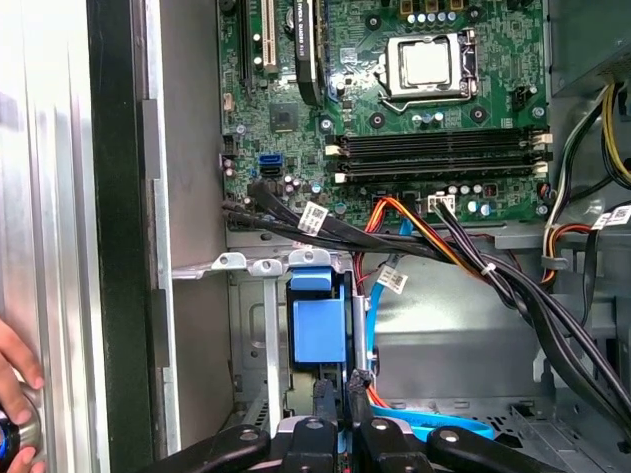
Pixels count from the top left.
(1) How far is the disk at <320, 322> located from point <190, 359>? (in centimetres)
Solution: Approximately 10.7cm
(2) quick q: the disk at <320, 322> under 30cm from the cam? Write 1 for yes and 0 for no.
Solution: 1
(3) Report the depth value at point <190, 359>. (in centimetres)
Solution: Approximately 23.0cm
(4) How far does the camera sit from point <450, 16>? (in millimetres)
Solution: Approximately 293mm
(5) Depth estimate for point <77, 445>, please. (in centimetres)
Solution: Approximately 34.2cm
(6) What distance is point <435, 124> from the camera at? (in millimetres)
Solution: Approximately 299mm
